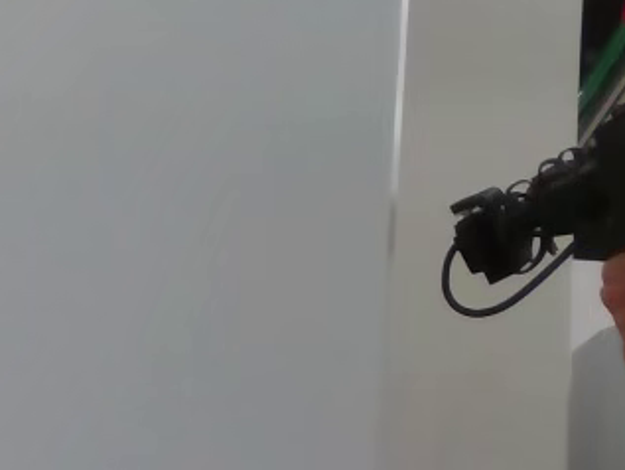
Prompt: The point at (622, 463) or the point at (213, 435), farther from camera?
Response: The point at (622, 463)

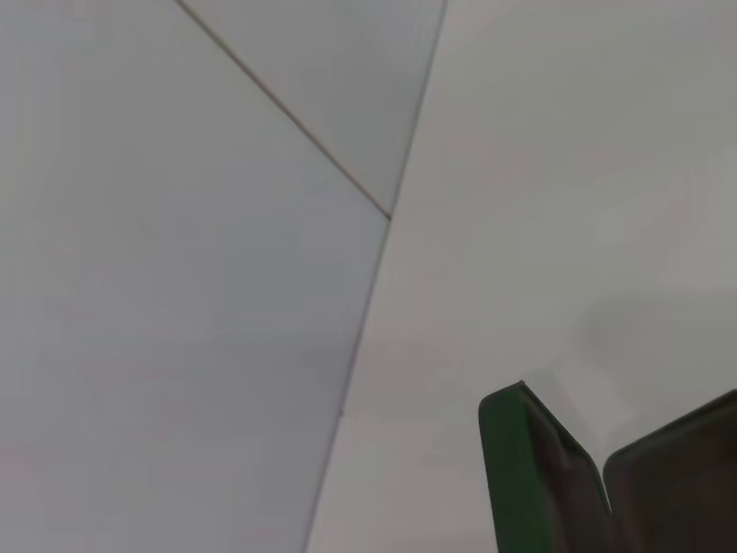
Prompt: The point at (234, 453) or the point at (419, 35), farther from camera?
Response: The point at (419, 35)

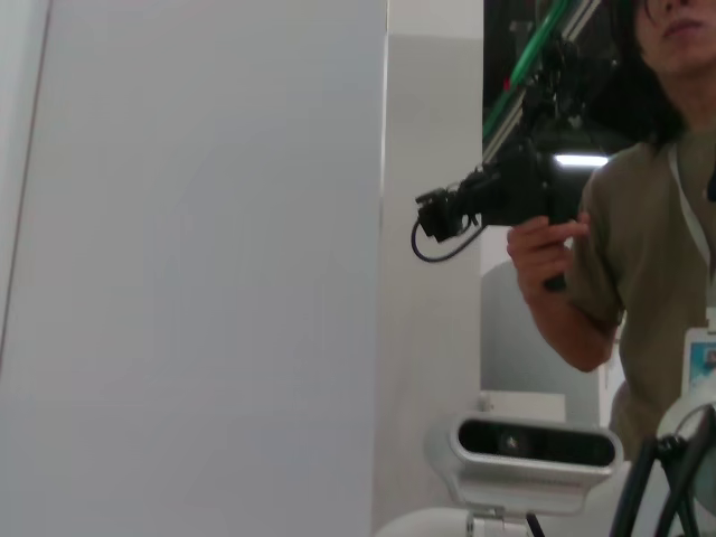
Prompt: The point at (115, 352) or the point at (674, 290), farther from camera?
Response: The point at (674, 290)

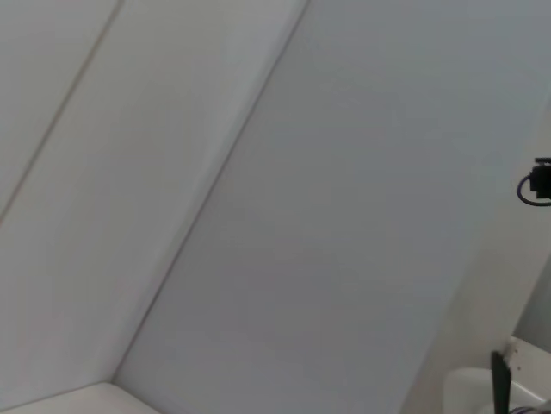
Prompt: The point at (504, 338) or the point at (157, 40), farther from camera?
Response: The point at (504, 338)

